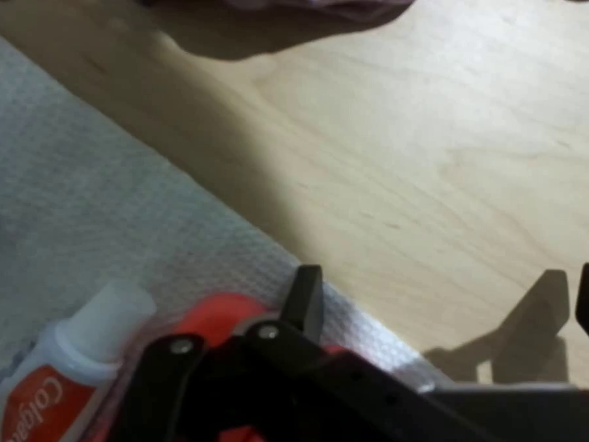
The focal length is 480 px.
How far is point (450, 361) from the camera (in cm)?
17.9
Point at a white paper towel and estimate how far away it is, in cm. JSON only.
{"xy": [101, 216], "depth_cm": 15.8}
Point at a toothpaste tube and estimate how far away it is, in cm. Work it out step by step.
Location: (14, 426)
Endpoints: (19, 351), (85, 427)
Apparent span = sqrt((85 - 19)^2 + (427 - 351)^2) = 101 px
True span ≈ 3.3 cm
Depth = focal length * true span / apparent span = 480 * 3.3 / 101 = 15.7 cm
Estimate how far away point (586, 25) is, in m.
0.169
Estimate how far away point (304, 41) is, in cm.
16.0
